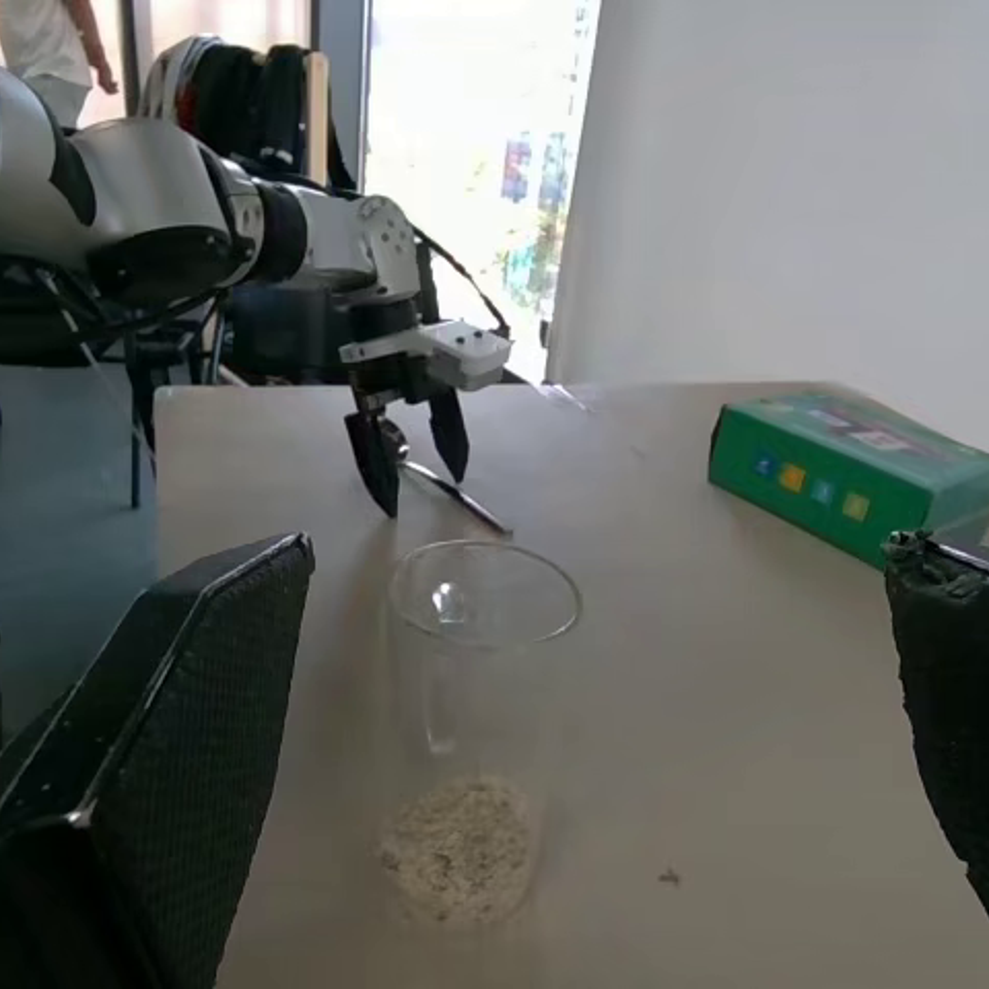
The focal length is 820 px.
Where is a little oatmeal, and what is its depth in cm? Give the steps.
Position in the image: (462, 845)
Endpoints: (397, 893), (534, 816)
Apparent size = √((534 - 397)² + (893 - 816)²) = 157 px
True size ≈ 6.2 cm
Depth = focal length × true size / apparent size = 820 × 6.2 / 157 = 32.4 cm
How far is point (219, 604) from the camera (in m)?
0.074
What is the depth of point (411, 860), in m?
0.310
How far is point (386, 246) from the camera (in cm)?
50.4
